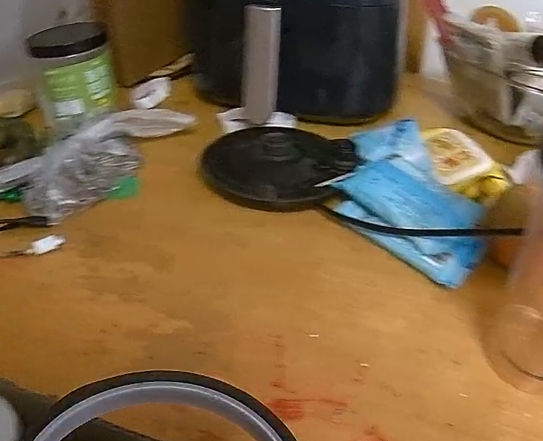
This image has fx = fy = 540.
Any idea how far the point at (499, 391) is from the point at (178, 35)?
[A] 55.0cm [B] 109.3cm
[A] 55.0cm
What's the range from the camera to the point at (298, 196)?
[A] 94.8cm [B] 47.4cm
[B] 47.4cm
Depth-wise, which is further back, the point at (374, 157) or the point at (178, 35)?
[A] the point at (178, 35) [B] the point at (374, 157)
[A] the point at (178, 35)
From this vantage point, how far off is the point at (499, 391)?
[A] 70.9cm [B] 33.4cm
[B] 33.4cm
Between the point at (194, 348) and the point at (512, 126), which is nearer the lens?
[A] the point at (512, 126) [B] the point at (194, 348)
[B] the point at (194, 348)
